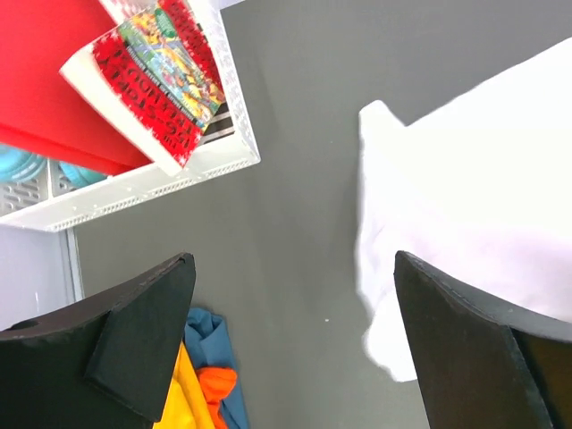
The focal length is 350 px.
closest between pixel (414, 125) and pixel (547, 287) ... Pixel (547, 287).
the packet @ (157, 76) camera distance ... 36 centimetres.
closer to camera (pixel (141, 192) vs pixel (71, 99)) ... Pixel (71, 99).
pixel (433, 357) distance from lens ... 11 centimetres.
pixel (401, 176) depth from viewpoint ... 42 centimetres.
pixel (344, 121) observed depth ... 46 centimetres.
pixel (401, 176) ↔ the packet @ (157, 76) distance ... 29 centimetres.
pixel (344, 121) distance from pixel (433, 357) ... 39 centimetres.
